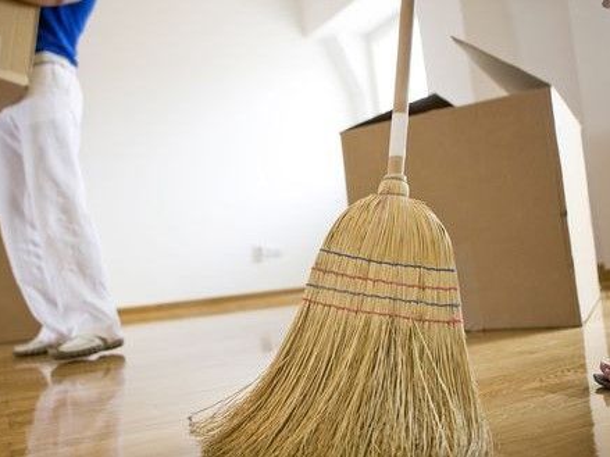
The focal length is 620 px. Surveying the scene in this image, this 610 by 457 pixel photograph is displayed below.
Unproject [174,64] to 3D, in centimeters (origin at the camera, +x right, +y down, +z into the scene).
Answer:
(-72, -91, 337)

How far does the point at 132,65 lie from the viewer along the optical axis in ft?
10.7

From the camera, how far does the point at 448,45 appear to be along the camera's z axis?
2.67 metres

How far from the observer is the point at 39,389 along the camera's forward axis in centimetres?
110

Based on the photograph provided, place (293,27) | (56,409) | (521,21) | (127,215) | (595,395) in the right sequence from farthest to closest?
(293,27) > (127,215) > (521,21) > (56,409) > (595,395)

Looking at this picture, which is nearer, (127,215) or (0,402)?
(0,402)

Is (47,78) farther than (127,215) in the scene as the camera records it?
No

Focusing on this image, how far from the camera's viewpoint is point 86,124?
3.09m

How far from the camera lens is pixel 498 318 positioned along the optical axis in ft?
4.54

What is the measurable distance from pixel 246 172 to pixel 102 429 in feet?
9.16

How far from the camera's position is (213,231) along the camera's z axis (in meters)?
3.33

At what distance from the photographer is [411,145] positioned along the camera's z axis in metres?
1.43

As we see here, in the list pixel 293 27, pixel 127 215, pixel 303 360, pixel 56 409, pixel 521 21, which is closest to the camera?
pixel 303 360

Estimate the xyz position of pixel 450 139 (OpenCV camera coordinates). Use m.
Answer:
(0.32, -0.20, 1.40)

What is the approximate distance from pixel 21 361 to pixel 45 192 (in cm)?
52

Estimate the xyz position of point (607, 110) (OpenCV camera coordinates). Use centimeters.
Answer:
(105, -41, 225)

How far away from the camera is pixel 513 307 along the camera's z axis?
137 cm

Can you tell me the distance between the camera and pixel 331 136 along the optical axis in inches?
148

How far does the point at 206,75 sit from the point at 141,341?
6.36 ft

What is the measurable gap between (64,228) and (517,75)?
1.07 m

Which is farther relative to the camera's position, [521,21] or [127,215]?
[127,215]

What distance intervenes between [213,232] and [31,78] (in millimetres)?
1982

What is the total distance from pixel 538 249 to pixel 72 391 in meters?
0.97
